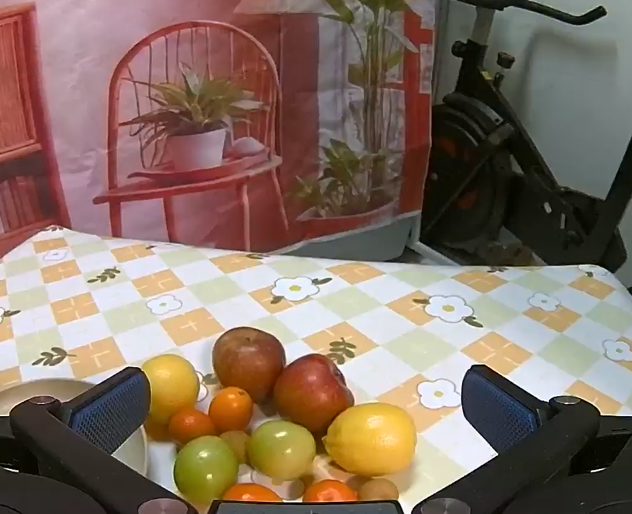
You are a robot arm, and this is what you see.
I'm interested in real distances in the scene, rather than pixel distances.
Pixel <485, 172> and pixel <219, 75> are 82.2 cm apart.
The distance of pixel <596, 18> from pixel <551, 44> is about 23.6 cm.
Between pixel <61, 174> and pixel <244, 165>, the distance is 42.9 cm.
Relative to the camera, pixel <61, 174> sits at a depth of 88.2 cm.
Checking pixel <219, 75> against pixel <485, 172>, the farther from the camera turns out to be pixel <485, 172>.
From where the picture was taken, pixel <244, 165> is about 112.1 cm away.
